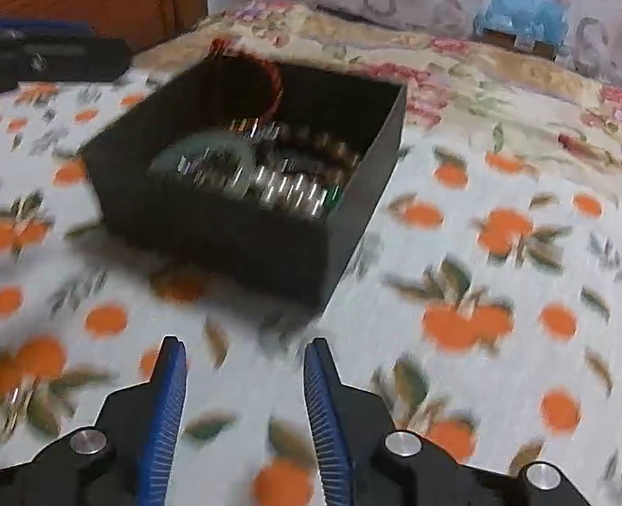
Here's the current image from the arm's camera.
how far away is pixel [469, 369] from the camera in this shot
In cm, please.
Approx. 19.1 cm
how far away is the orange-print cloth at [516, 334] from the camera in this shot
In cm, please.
Approx. 20.3 cm
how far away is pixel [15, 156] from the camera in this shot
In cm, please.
Approx. 30.0 cm
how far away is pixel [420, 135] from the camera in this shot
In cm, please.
Approx. 31.2 cm
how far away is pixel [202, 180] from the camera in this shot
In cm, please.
Approx. 25.0 cm
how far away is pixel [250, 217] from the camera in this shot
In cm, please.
Approx. 18.3 cm
